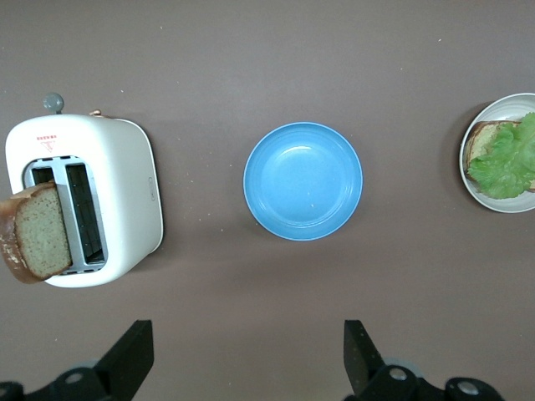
Robot, how far forward along the gripper's pointing direction is the blue plate at (x=303, y=170) from your fingertips? Give it in mm.
=> 398 mm
lateral delta fingertips to the bread slice at (x=34, y=244)
Give it in mm.
=> 254 mm left
Estimate the vertical offset, in the gripper's own frame, from the end-effector axis to the white toaster at (x=97, y=158). Give it in mm.
=> 98 mm up
